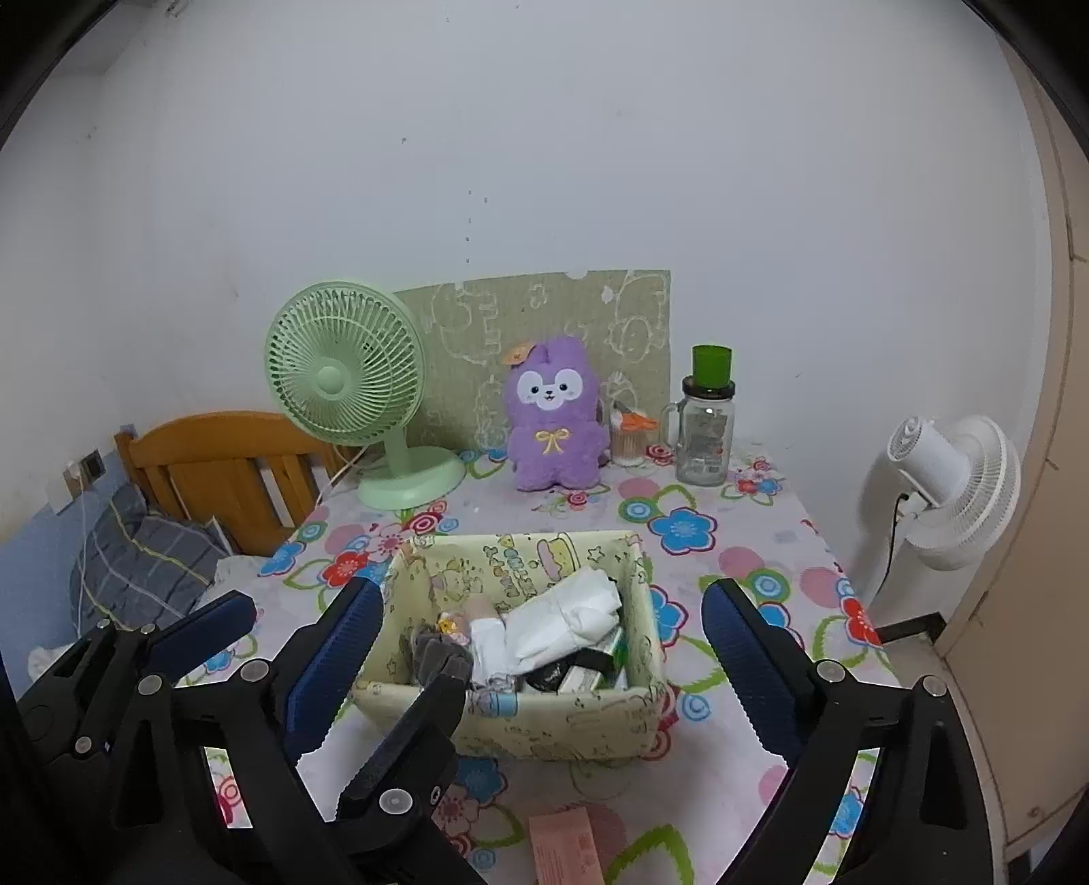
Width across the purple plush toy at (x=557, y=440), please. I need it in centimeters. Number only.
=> 12.0
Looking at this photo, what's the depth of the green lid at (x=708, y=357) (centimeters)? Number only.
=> 47.5
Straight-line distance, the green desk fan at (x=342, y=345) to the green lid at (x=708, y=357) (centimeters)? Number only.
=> 43.2
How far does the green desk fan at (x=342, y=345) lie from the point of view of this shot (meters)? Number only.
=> 0.418
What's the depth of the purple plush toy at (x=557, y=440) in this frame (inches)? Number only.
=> 21.8
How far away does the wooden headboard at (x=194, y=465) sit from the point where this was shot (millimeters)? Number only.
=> 785
